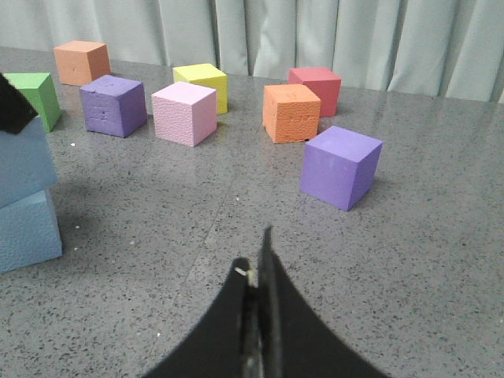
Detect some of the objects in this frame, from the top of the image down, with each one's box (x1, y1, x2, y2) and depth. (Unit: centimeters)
- gray curtain: [0, 0, 504, 103], 67.0 cm
- orange cube: [54, 41, 111, 86], 64.5 cm
- yellow cube: [173, 64, 228, 114], 56.8 cm
- pink cube: [288, 68, 342, 117], 57.5 cm
- green cube: [4, 72, 61, 132], 49.5 cm
- purple cube: [80, 75, 147, 138], 49.7 cm
- pink cube: [152, 82, 217, 146], 48.4 cm
- orange cube: [263, 84, 321, 143], 50.5 cm
- purple cube: [300, 126, 383, 211], 38.5 cm

